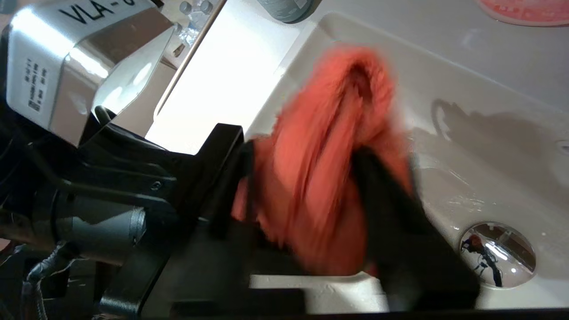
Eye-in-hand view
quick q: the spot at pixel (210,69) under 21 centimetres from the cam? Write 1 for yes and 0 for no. 0
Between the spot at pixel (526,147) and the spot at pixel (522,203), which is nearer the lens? The spot at pixel (526,147)
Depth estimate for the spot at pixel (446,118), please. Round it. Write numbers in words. Thirty centimetres
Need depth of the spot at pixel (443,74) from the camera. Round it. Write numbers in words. Twenty-six centimetres
